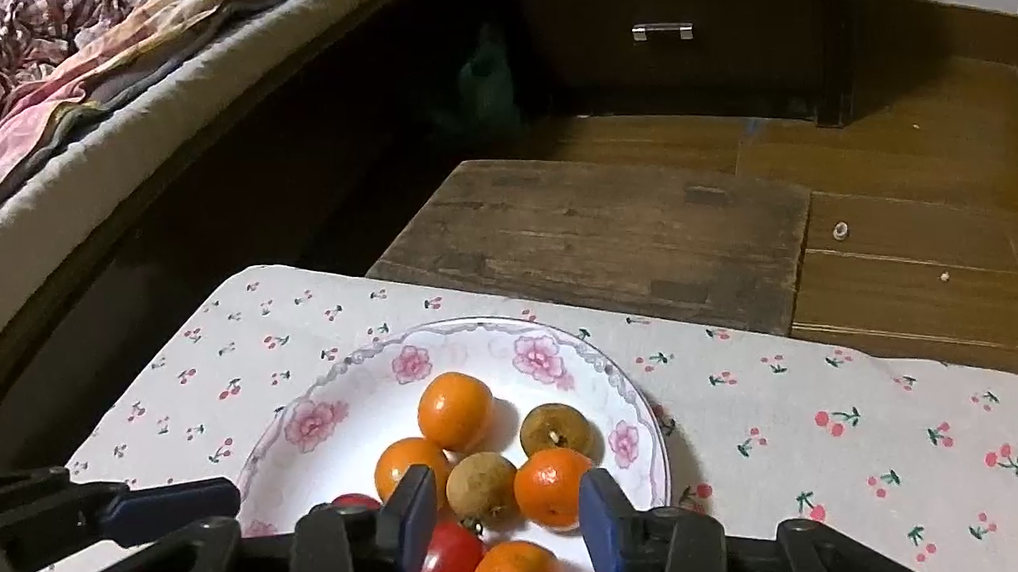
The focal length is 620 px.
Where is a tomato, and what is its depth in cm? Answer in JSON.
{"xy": [446, 564], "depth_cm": 21.2}
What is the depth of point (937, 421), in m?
0.214
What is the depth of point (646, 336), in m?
0.293
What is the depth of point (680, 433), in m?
0.257
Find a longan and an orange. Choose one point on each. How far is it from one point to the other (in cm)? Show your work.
Longan: pixel (483, 492), depth ≈ 22.9 cm
Orange: pixel (549, 485), depth ≈ 22.0 cm
Offset in the image plane ≈ 2.5 cm
Depth offset = 22.9 − 22.0 = 0.9 cm
Distance = √(offset in the image plane² + depth offset²) = √(2.5² + 0.9²) = 2.7 cm
